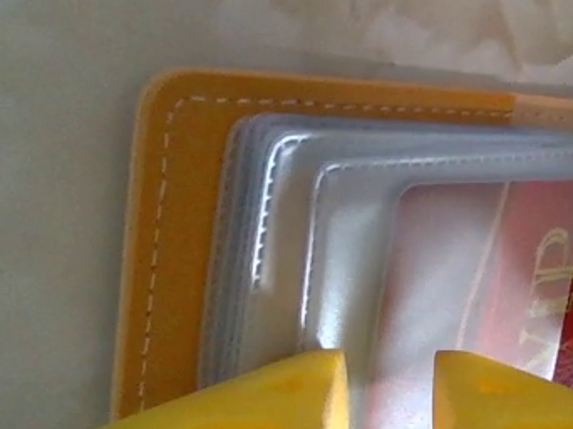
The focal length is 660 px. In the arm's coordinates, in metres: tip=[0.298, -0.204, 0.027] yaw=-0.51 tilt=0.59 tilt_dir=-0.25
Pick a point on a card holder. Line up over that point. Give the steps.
Card holder: at (168, 238)
Spot straight below the gripper: (372, 366)
Offset right in the image ≈ -0.025 m
Offset up in the image ≈ 0.024 m
Image right, in the arm's axes = (cos(yaw), sin(yaw)) = (cos(-0.51), sin(-0.51)) = (0.873, -0.488)
Image up, in the arm's axes = (-sin(yaw), cos(yaw)) = (0.488, 0.873)
Move = offset right × image right + offset up × image up = -0.025 × (0.873, -0.488) + 0.024 × (0.488, 0.873) = (-0.010, 0.033) m
New position = tip + move = (0.298, -0.204) + (-0.010, 0.033) = (0.288, -0.171) m
Distance to move = √((-0.010)² + 0.033²) = 0.034 m
Lined up already (within 0.02 m)? 0.034 ≥ 0.02, so no
